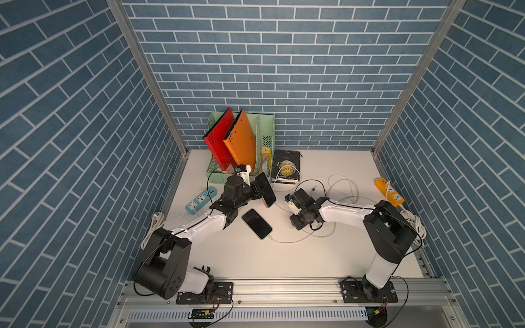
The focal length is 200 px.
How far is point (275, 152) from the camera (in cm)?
119.4
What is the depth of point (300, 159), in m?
1.17
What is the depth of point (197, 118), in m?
1.10
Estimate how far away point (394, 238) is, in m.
0.48
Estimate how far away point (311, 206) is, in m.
0.69
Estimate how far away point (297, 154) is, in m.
1.19
